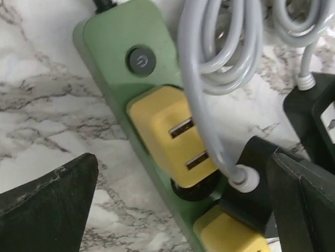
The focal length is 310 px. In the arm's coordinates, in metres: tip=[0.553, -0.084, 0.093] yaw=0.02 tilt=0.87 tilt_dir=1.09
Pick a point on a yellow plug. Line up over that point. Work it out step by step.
Yellow plug: pixel (174, 136)
Where the gripper would land: (183, 160)
Error right in the picture ≈ -0.007 m
Error up in the picture ≈ 0.013 m
Picture right, in the arm's axes = (cos(yaw), sin(yaw)) = (cos(0.02), sin(0.02)) = (1.000, 0.020)
Picture up, in the arm's axes = (-sin(yaw), cos(yaw)) = (-0.020, 1.000)
Move = error right × picture right + error up × picture up = -0.007 × (1.000, 0.020) + 0.013 × (-0.020, 1.000) = (-0.007, 0.013) m
Target = tip + move = (0.553, -0.084) + (-0.007, 0.013) = (0.546, -0.071) m
Distance to move = √((-0.007)² + 0.013²) = 0.015 m
Lined up already (within 0.02 m)? 0.015 < 0.02, so yes
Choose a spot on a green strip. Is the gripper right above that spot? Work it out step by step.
Green strip: pixel (114, 31)
Where the gripper would land: (183, 160)
Error right in the picture ≈ -0.020 m
Error up in the picture ≈ 0.062 m
Picture right, in the arm's axes = (cos(yaw), sin(yaw)) = (cos(0.02), sin(0.02)) = (1.000, 0.020)
Picture up, in the arm's axes = (-sin(yaw), cos(yaw)) = (-0.020, 1.000)
Move = error right × picture right + error up × picture up = -0.020 × (1.000, 0.020) + 0.062 × (-0.020, 1.000) = (-0.021, 0.062) m
Target = tip + move = (0.553, -0.084) + (-0.021, 0.062) = (0.532, -0.022) m
Distance to move = √((-0.021)² + 0.062²) = 0.065 m
Lined up (within 0.02 m)? 0.065 ≥ 0.02, so no
